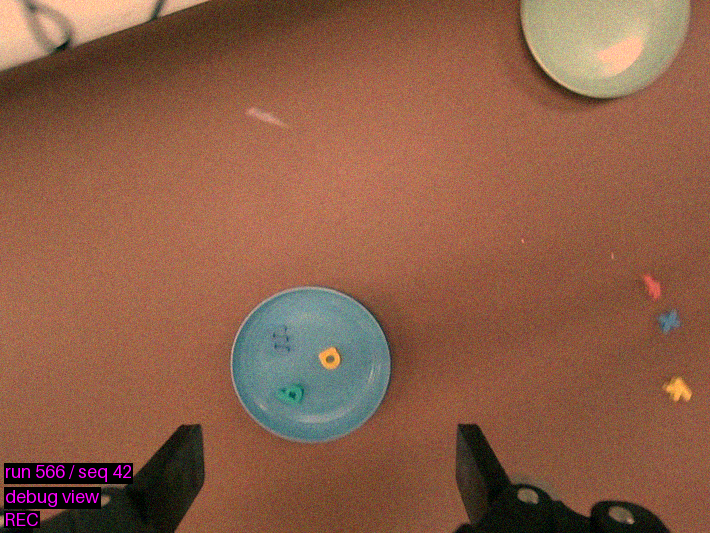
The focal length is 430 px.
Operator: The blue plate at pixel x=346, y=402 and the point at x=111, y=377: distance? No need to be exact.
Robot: 12 inches
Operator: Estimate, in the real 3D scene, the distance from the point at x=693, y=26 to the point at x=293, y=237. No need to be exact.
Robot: 22 inches
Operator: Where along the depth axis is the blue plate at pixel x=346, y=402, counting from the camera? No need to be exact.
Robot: 22 inches
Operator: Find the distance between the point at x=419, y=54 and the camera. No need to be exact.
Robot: 21 inches
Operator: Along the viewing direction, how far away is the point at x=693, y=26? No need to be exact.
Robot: 21 inches
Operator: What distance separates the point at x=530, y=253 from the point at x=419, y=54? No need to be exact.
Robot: 11 inches
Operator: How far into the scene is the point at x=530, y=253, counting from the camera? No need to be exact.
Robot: 22 inches
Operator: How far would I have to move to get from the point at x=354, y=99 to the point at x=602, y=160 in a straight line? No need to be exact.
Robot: 13 inches
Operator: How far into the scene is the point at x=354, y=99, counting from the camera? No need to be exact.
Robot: 21 inches
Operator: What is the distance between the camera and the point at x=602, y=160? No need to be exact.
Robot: 21 inches
